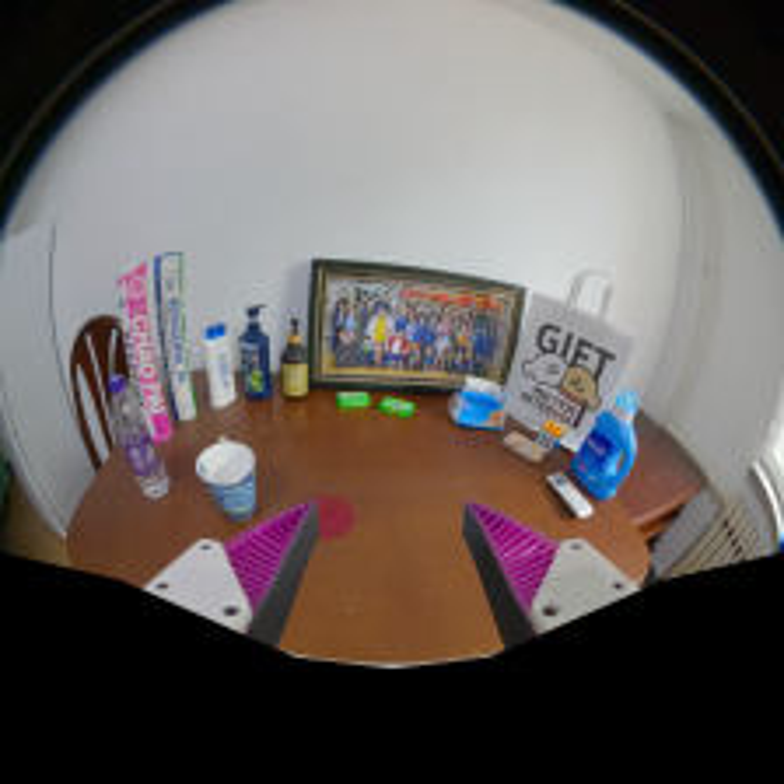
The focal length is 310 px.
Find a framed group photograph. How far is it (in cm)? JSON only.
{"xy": [372, 323], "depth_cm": 80.2}
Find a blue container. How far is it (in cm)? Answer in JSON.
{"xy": [607, 460], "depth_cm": 52.8}
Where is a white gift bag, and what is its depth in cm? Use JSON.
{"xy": [568, 365], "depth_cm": 66.8}
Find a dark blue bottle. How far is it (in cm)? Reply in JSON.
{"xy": [253, 344], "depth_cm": 65.8}
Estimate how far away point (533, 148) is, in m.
0.648
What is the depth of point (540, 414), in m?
0.753
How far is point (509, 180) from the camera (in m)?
0.705
